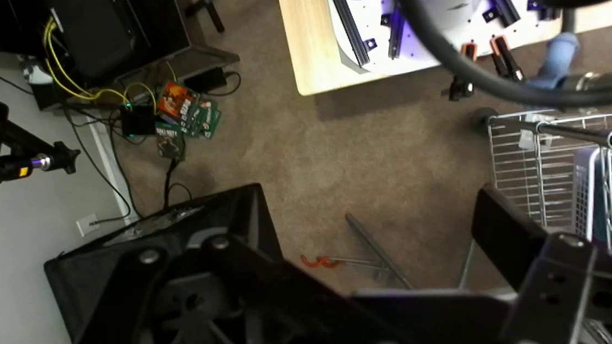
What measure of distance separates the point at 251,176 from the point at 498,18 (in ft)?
3.955

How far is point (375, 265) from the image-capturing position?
174.1cm

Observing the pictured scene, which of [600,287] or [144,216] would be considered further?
[144,216]

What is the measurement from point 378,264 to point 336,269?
18.7 centimetres

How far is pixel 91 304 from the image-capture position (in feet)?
3.848

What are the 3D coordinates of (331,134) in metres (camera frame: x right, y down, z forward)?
(0.107, -0.159, 1.697)

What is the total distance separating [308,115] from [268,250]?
588mm

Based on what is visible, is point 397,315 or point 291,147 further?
point 291,147

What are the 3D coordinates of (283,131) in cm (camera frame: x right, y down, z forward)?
(-9.8, -17.7, 173.6)

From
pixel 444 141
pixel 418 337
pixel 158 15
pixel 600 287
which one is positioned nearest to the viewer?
pixel 418 337

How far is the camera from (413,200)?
167.6cm

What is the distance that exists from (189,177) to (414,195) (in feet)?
3.315

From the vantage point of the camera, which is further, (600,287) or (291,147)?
(291,147)

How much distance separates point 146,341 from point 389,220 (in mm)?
1680

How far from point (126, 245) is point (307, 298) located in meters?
1.181

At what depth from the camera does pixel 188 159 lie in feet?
6.054

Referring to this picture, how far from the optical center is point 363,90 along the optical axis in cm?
164.8

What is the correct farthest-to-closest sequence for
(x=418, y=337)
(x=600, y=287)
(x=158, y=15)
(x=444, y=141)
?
(x=444, y=141), (x=158, y=15), (x=600, y=287), (x=418, y=337)

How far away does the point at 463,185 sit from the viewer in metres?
1.630

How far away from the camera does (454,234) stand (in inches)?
65.54

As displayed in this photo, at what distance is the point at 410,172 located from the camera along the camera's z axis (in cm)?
166.3

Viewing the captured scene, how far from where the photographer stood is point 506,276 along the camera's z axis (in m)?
0.139

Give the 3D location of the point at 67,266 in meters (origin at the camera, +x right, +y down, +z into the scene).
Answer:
(-0.713, 0.282, 1.178)
